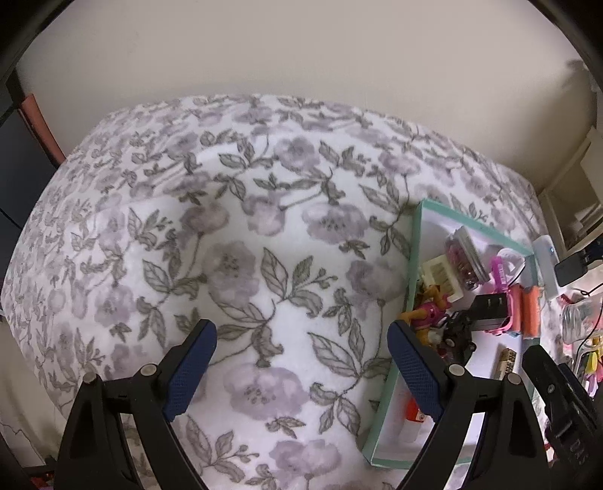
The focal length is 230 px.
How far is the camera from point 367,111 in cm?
37.7

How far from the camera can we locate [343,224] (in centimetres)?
26.6

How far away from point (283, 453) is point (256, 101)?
559 mm

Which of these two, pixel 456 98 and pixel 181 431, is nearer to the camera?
pixel 181 431

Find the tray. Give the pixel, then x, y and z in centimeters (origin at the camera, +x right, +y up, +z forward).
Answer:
(414,241), at (12.9, 2.0, 24.0)

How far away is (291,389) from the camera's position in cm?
19.3

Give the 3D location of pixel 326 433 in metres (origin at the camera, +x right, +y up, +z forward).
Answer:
(0.024, -0.165, 0.174)

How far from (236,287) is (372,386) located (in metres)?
0.17

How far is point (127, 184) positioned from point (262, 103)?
0.30 m

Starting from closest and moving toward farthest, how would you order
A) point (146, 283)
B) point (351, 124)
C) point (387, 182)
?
point (146, 283), point (387, 182), point (351, 124)

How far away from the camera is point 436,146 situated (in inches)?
13.55

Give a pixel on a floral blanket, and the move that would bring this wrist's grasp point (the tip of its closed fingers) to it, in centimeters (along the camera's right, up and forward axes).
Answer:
(263, 225), offset (-4.3, 7.3, 13.3)

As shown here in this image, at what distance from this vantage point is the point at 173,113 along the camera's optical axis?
15.35 inches

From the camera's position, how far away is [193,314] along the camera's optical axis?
219mm

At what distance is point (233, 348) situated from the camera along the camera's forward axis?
20.8 centimetres

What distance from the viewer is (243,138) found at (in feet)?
1.09

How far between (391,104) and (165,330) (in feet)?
1.75

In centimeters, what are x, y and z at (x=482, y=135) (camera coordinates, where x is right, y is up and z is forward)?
(40.0, 27.4, 33.8)

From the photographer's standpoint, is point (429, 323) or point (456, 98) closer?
point (429, 323)
